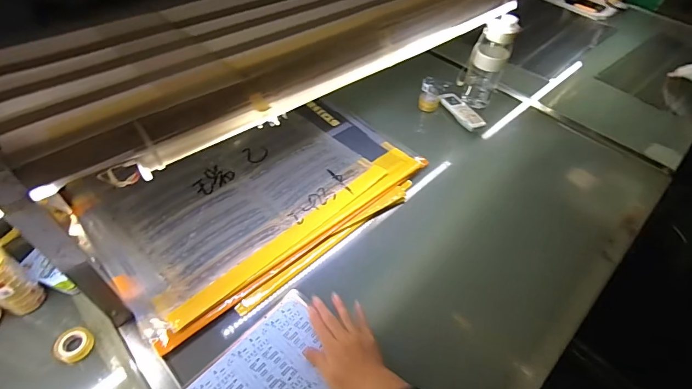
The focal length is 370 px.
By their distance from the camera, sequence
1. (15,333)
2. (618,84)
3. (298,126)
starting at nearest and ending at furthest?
(15,333)
(298,126)
(618,84)

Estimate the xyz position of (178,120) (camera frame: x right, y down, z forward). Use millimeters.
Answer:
(-196, -86, 434)

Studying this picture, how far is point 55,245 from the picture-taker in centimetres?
41.3

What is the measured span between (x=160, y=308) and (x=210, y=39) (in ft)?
1.35

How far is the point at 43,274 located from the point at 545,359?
2.556 ft

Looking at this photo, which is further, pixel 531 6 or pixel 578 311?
pixel 531 6

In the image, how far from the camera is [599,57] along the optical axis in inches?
61.94

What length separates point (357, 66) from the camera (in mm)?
598

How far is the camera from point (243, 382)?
519mm

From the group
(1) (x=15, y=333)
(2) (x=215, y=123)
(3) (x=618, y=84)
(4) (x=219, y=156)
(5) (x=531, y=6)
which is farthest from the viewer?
(5) (x=531, y=6)

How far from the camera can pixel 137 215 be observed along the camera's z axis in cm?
67.5

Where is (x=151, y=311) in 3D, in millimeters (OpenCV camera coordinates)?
(-295, 178, 564)

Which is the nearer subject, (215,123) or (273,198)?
(215,123)

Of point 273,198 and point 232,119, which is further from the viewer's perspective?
point 273,198

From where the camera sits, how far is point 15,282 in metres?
0.50

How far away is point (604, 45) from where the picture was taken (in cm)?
155.8

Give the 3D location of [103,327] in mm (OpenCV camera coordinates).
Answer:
(-361, 198, 552)

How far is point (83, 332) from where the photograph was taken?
20.63 inches

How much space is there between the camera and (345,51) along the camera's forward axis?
58.5 centimetres

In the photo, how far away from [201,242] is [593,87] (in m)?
1.21

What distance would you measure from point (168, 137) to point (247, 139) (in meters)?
0.40

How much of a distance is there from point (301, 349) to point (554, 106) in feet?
5.11

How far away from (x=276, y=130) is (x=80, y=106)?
456 millimetres
